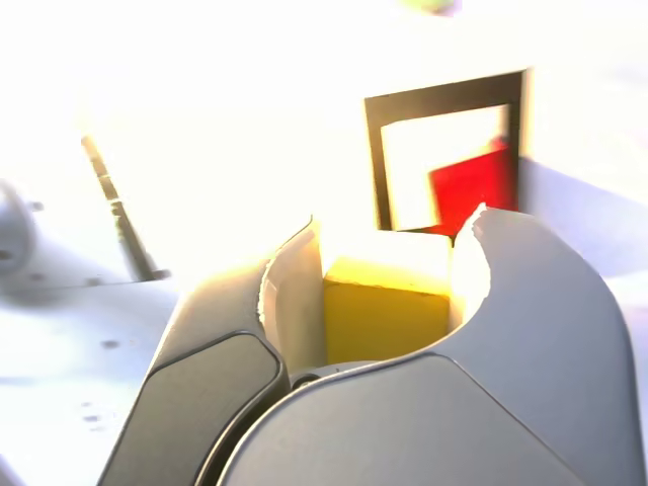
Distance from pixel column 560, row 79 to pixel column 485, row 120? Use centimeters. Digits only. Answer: 4.3
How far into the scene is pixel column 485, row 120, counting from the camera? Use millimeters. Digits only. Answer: 229
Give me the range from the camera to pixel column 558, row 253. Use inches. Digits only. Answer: 3.1
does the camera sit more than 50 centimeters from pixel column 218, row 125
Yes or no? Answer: No.
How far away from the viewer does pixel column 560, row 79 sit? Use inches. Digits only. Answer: 8.5
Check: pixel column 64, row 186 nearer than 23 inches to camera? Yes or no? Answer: Yes.
